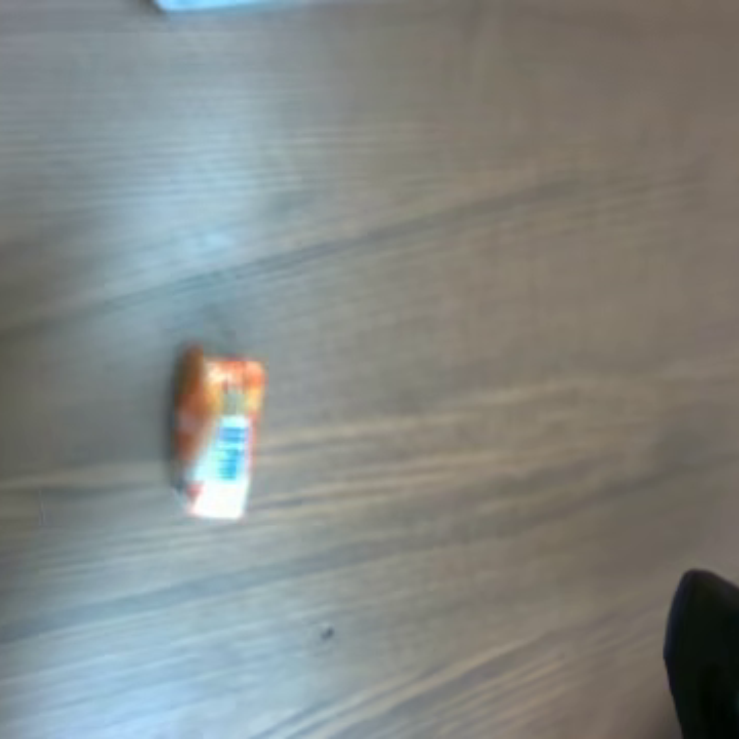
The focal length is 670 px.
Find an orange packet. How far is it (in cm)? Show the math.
Position in the image: (222, 382)
Edge pixels: (200, 517), (224, 358)
Size in the image = √((224 - 200)² + (517 - 358)²) = 161 px
Real size ≈ 7.4 cm
Distance = focal length × real size / size in the image = 670 × 7.4 / 161 = 30.8 cm
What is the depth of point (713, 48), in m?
0.411
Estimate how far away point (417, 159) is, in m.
0.361
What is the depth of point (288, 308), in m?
0.351
